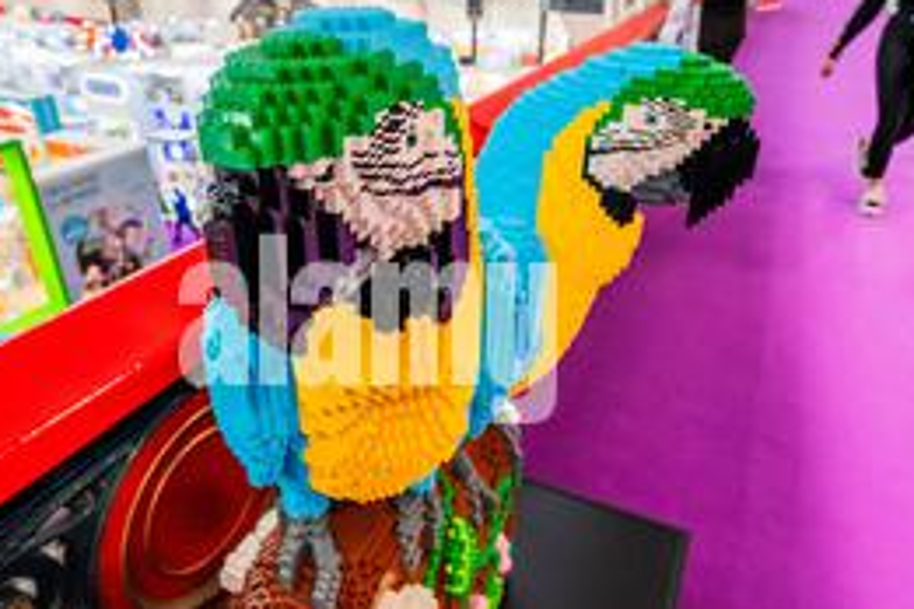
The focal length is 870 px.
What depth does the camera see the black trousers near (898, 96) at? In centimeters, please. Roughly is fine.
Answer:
478 centimeters.
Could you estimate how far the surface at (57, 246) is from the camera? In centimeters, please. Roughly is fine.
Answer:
490 centimeters.
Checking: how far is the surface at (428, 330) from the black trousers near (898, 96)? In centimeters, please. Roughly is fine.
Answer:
452 centimeters.
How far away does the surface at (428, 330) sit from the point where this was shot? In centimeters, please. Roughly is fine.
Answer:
154 centimeters.
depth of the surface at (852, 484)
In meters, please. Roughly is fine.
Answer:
3.30 meters.
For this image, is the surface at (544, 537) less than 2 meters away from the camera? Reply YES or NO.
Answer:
NO.
